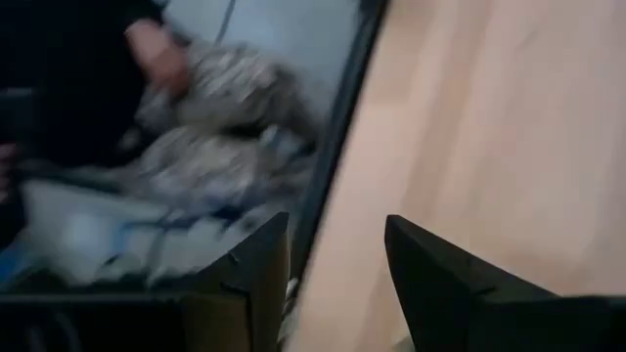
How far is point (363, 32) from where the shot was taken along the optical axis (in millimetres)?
313

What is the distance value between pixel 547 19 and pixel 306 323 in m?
0.310

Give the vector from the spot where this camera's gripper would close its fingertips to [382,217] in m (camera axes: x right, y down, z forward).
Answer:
(0.050, 0.017, 0.159)

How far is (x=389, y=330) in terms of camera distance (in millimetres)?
247

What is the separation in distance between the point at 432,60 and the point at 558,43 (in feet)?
0.279

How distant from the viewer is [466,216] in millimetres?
229

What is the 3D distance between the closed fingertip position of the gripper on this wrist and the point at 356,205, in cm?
17.9

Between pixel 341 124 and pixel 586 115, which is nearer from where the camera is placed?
pixel 586 115

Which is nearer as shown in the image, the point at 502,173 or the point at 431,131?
the point at 502,173

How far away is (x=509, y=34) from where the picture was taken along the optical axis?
0.768 feet

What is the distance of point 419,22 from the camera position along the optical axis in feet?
0.924

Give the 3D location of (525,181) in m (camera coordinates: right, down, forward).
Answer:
(0.144, 0.004, 0.211)

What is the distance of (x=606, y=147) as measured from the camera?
189 mm

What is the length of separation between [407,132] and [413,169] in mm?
33

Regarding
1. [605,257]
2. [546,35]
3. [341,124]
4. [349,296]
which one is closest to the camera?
[605,257]

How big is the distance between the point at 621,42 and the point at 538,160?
8.4 cm

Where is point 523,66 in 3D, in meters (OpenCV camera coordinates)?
(0.152, -0.078, 0.224)

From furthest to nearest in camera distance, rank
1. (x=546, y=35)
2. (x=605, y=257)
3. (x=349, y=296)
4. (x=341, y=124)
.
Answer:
1. (x=341, y=124)
2. (x=349, y=296)
3. (x=546, y=35)
4. (x=605, y=257)

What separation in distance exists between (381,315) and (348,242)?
0.214 ft

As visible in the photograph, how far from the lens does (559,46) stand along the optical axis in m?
0.213

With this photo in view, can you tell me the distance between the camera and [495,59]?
0.237 metres

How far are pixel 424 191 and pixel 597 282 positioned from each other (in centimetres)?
11.4

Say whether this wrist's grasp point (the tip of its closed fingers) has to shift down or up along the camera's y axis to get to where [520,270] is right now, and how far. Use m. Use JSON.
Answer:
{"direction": "down", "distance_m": 0.043}

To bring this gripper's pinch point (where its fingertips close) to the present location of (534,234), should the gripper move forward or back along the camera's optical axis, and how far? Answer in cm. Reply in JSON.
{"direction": "forward", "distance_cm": 9.4}

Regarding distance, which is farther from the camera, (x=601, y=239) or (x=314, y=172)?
(x=314, y=172)

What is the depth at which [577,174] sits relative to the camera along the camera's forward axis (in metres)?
0.195

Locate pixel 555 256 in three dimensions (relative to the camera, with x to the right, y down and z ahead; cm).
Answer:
(15.1, 5.0, 19.4)
